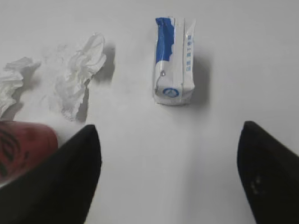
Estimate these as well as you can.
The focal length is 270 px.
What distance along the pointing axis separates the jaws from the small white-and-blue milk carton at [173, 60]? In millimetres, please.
approx. 116 millimetres
